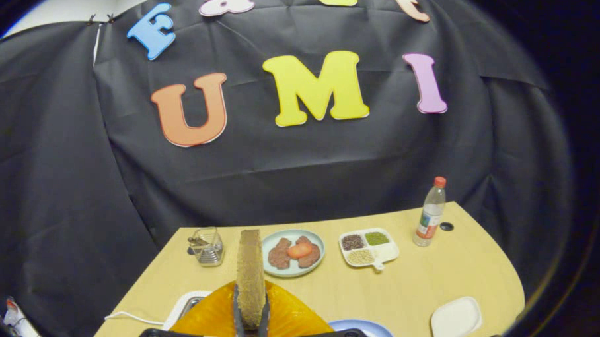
**Question:** Need the farther of the surface at [165, 97] and the light wooden bench at [334, 290] from the camera. Tell me briefly.
**Answer:** The surface at [165, 97], I'd say.

**Question:** Camera distance of the surface at [358, 92]? No need to be exact. Answer in a sentence.
**Answer:** I'd say 0.71 m.

**Question:** which one is more distant the surface at [378, 202] or the surface at [322, 64]
Answer in a sentence.
**Answer:** It would be the surface at [378, 202].

**Question:** How far does the surface at [316, 274] lie from the point of view of this shot? No need to be exact. Answer in a sentence.
**Answer:** Its depth is about 0.46 m.

**Question:** What's the depth of the surface at [370, 145] in this frame? No need to be exact. Tell me briefly.
**Answer:** Estimated at 0.76 m.

**Question:** How far back from the lens is the surface at [423, 105]? No need to be exact. Answer in a sentence.
**Answer:** It's about 0.71 m away.

